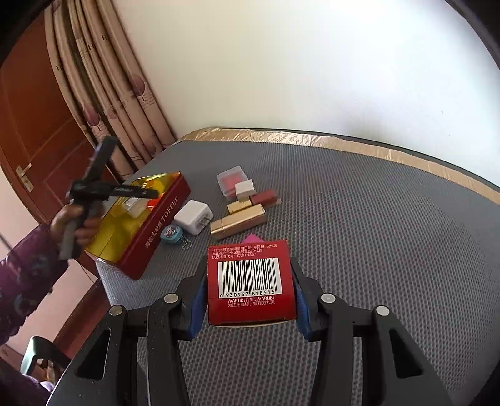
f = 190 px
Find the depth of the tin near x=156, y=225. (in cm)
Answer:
32.0 cm
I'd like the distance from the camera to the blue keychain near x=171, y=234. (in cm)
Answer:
30.5 cm
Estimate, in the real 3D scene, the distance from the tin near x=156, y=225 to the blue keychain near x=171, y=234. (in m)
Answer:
0.041 m
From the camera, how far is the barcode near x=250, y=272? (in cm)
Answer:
9.3 cm
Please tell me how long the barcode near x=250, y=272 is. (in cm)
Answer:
3.1 cm
